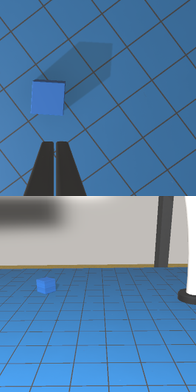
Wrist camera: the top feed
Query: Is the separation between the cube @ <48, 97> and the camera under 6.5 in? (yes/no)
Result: No
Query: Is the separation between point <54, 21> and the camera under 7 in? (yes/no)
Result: No
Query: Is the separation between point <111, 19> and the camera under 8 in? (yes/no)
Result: No
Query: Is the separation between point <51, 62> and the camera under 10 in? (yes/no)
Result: No
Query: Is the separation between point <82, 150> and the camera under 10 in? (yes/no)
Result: No
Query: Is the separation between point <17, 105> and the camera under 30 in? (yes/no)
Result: Yes
